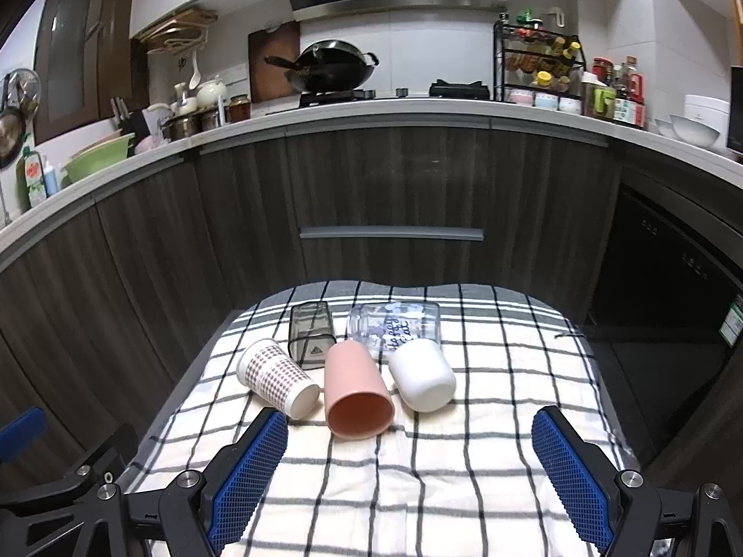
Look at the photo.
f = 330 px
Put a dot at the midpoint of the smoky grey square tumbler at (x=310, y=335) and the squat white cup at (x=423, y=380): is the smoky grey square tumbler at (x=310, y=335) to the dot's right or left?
Left
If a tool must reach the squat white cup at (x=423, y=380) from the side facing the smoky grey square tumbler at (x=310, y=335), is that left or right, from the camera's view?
Left
